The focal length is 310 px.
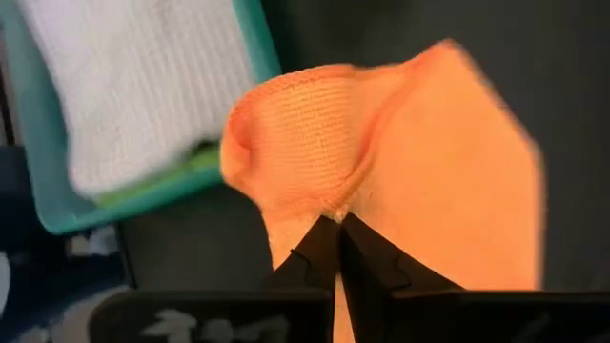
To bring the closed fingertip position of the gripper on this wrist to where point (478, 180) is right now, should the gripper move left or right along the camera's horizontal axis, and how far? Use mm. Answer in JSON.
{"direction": "right", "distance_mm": 81}

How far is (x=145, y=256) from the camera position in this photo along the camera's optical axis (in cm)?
26.8

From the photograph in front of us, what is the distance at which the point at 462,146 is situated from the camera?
16.3 centimetres

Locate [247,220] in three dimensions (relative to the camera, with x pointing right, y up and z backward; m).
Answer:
(-0.045, -0.036, -0.235)

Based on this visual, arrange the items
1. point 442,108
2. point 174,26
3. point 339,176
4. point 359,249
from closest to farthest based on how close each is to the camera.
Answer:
point 359,249
point 339,176
point 442,108
point 174,26

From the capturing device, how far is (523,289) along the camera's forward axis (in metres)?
0.160

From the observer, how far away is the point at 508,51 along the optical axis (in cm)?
17.8

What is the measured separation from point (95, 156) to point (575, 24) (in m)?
0.320

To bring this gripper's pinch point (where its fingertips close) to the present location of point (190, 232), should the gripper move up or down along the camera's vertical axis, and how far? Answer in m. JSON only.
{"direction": "down", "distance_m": 0.031}

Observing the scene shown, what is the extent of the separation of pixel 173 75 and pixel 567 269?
0.864ft

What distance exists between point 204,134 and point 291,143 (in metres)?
0.111

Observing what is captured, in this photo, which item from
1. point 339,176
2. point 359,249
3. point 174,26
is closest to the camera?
point 359,249

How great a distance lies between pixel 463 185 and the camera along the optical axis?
16.1 cm

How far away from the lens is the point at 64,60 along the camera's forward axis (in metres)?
0.238

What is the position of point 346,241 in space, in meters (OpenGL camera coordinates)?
(0.011, -0.019, -0.086)

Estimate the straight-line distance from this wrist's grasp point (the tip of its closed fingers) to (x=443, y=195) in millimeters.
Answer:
77

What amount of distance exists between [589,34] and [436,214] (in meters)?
0.130

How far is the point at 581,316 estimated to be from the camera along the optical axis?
0.114 ft

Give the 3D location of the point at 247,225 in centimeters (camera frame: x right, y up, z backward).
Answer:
(-4.5, -4.0, -23.4)

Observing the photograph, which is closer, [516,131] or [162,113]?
[516,131]

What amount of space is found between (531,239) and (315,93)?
0.144 metres

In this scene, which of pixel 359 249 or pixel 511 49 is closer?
pixel 359 249

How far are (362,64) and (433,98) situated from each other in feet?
0.215

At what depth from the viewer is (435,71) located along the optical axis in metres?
0.162

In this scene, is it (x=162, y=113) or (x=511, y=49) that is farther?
(x=162, y=113)

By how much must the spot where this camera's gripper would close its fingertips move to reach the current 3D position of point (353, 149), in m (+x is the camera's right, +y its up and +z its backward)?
(0.006, 0.027, -0.001)

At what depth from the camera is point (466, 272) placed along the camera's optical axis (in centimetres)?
15.6
